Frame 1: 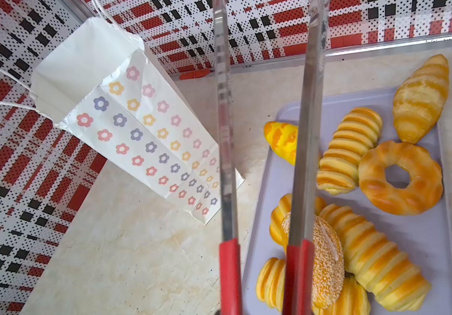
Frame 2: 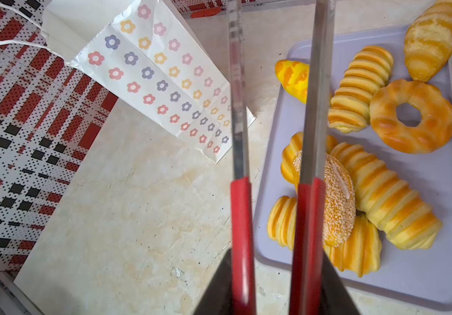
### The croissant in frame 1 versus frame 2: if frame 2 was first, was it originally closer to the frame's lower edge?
no

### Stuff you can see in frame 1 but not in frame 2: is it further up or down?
up

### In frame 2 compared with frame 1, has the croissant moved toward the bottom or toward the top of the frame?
toward the top

